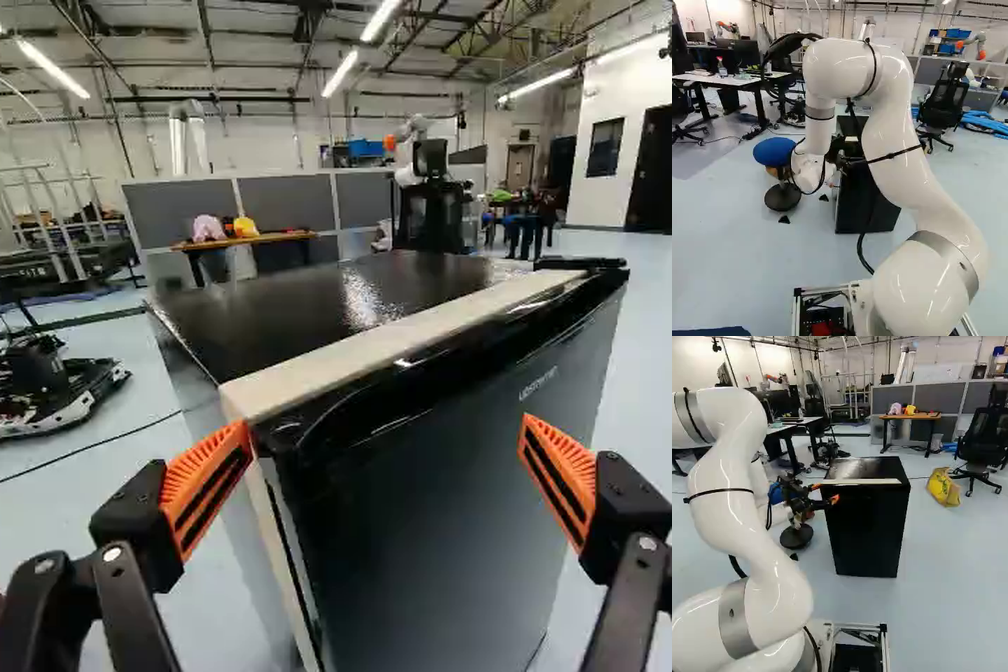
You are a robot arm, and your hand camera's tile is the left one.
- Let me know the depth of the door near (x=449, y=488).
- 0.22 m
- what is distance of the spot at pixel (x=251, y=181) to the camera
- 2.72 m
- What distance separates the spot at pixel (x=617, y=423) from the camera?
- 1.18 m
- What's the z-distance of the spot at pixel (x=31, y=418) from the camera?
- 1.68 m
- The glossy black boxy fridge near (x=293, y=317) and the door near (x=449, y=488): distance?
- 0.19 m
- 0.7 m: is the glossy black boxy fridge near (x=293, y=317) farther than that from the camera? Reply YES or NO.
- NO
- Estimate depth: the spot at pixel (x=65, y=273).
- 4.65 m
